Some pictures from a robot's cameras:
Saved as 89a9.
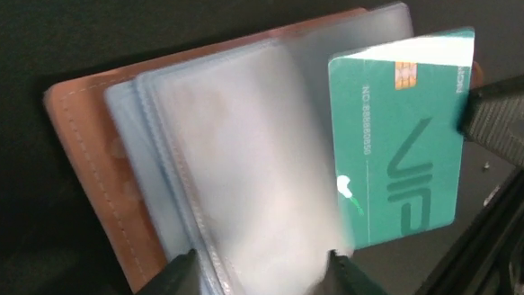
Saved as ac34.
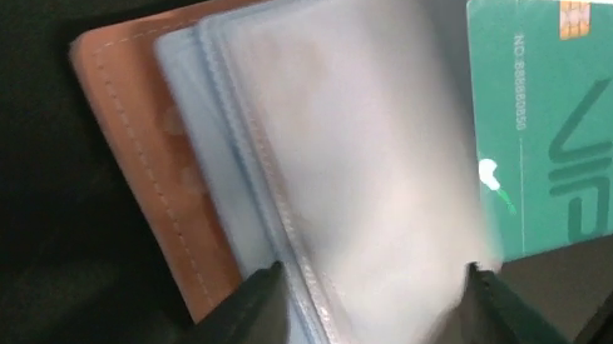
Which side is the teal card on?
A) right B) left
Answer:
A)
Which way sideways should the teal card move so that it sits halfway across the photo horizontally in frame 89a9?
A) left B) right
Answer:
A)
